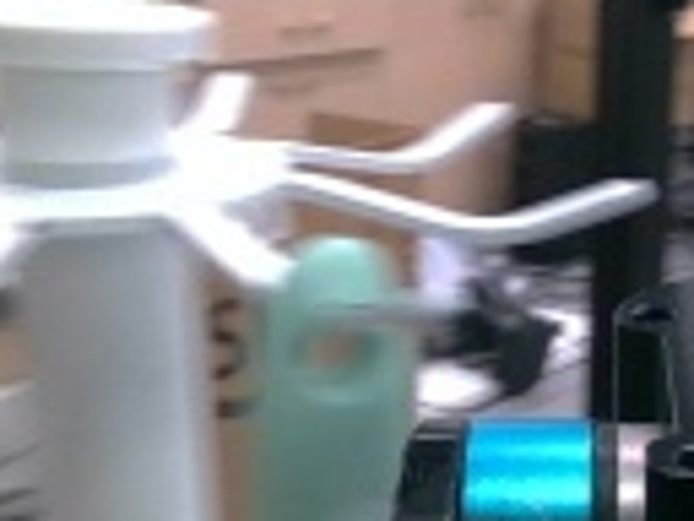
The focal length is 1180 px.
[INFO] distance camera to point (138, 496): 0.14m
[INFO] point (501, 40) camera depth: 3.37m
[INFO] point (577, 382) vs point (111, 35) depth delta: 2.45m
